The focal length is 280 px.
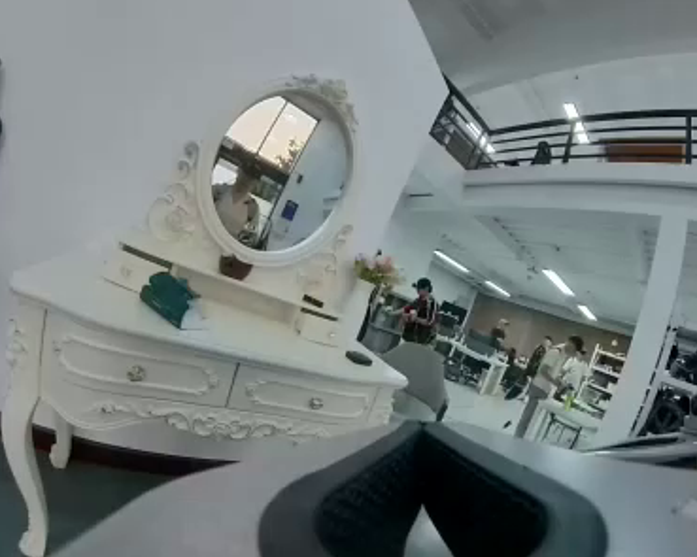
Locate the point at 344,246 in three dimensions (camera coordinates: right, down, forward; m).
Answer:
(-0.017, -0.128, 1.150)

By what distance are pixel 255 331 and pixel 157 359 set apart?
0.935 feet

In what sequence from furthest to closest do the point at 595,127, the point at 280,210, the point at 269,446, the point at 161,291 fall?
the point at 595,127, the point at 280,210, the point at 269,446, the point at 161,291

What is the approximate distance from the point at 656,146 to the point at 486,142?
7.168ft

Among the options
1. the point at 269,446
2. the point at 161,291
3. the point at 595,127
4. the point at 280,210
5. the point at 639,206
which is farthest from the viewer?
the point at 595,127

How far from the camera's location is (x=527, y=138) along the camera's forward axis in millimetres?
2951

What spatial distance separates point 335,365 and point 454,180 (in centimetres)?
334.2

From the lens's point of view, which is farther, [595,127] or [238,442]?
[595,127]

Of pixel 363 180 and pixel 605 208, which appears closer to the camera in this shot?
pixel 363 180

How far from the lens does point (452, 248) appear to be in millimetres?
4135

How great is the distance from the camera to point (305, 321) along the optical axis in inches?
34.79

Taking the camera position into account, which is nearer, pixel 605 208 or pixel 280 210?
pixel 280 210

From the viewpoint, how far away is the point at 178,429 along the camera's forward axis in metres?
0.576

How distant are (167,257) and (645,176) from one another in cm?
325.6

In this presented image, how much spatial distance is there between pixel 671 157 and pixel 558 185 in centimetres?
136.0

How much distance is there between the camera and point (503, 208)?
2.874 meters

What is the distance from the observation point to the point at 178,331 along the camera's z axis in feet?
1.853

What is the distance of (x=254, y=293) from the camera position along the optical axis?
939mm

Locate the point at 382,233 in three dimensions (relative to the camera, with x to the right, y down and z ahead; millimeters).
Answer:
(146, -202, 1253)

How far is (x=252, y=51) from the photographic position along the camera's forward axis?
81.8cm

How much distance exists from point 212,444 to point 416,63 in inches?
63.15

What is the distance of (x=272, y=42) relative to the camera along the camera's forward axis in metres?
0.836

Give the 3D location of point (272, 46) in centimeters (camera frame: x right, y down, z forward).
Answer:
(-29.3, -77.8, 83.9)
